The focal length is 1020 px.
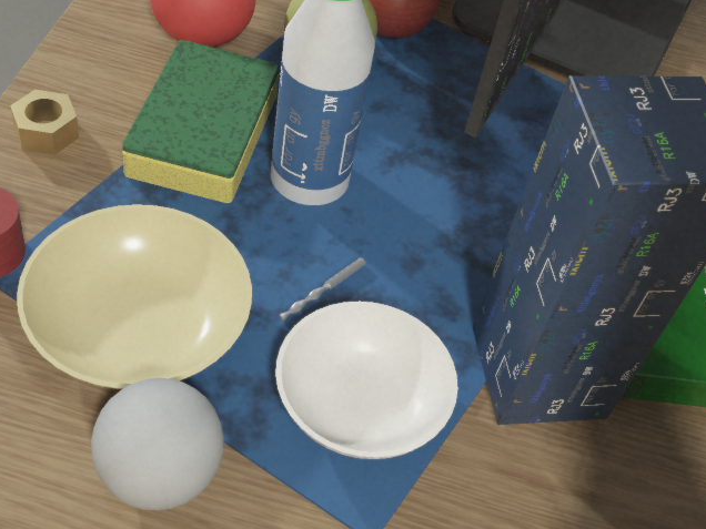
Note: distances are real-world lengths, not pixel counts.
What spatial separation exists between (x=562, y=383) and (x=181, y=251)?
9.45 inches

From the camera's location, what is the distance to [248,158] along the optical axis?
68.7cm

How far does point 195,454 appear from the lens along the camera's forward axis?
49.7 centimetres

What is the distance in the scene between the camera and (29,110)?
68.3cm

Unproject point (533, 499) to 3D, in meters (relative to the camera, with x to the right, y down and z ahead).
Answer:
(0.100, 0.131, 0.567)

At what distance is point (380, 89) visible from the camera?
2.501 ft

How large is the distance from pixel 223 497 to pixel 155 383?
3.07 inches

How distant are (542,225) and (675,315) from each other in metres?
0.163

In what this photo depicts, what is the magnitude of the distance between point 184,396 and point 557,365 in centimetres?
19.8

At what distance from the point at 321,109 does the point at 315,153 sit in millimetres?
38

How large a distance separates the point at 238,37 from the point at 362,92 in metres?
0.200

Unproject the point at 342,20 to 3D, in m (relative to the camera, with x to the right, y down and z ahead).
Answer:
(-0.006, -0.138, 0.576)

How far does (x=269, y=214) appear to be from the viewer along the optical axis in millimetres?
669

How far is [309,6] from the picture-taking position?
580 millimetres

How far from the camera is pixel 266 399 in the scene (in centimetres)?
58.1

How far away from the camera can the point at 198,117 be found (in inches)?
26.55

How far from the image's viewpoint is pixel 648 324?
1.727ft

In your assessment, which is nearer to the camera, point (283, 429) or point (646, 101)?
point (646, 101)

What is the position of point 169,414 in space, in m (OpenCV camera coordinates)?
(-0.089, 0.073, 0.495)

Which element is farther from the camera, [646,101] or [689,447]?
[689,447]
